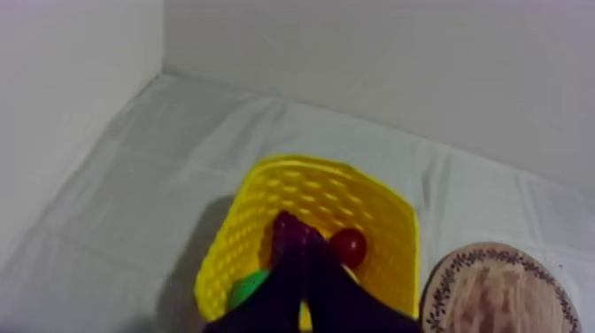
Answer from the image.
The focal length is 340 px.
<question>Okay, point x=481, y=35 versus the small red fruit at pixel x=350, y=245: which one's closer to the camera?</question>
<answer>The small red fruit at pixel x=350, y=245</answer>
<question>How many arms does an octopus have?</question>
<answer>Eight arms</answer>
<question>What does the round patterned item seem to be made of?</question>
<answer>It seems to be made of wood.</answer>
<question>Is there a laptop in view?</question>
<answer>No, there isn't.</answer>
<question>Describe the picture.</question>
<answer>A dark gripper reaches over a yellow container holding colourful fruit-like objects, with a round patterned board beside it on a pale cloth.</answer>
